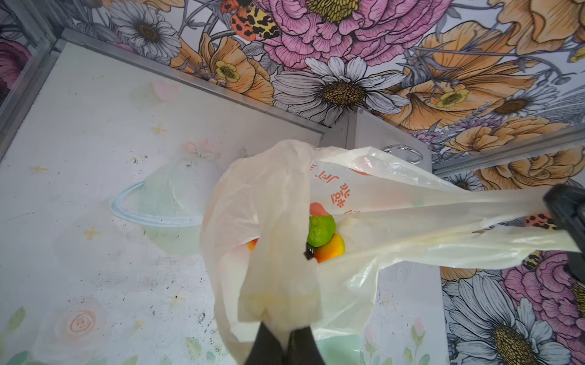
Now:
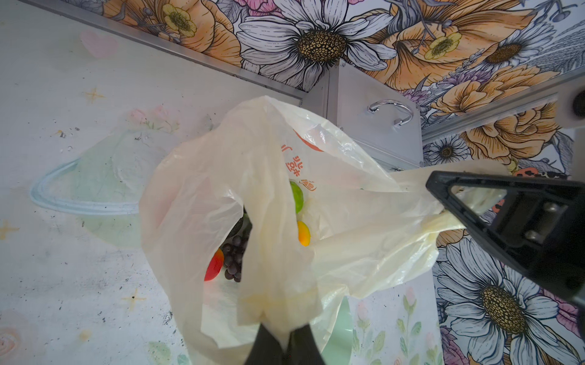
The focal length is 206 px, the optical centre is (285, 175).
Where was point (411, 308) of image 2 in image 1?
[420, 339]
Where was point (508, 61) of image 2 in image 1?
[516, 113]
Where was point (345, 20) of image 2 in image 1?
[364, 76]
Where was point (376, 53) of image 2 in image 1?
[391, 101]
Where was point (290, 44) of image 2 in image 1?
[316, 91]
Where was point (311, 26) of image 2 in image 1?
[334, 80]
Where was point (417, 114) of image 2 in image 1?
[427, 156]
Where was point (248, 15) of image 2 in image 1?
[283, 70]
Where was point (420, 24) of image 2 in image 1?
[431, 81]
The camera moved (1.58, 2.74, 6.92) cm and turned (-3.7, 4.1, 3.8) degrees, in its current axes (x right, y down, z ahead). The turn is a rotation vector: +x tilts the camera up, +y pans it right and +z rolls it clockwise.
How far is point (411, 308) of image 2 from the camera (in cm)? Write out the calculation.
In image 1: (420, 339)
Lens distortion: small, but non-square pixels can throw off triangulation
Depth by eye ≈ 58.4 cm
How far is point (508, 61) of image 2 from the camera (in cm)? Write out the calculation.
In image 1: (516, 113)
Lens distortion: small, but non-square pixels can throw off triangulation
Depth by eye ≈ 46.6 cm
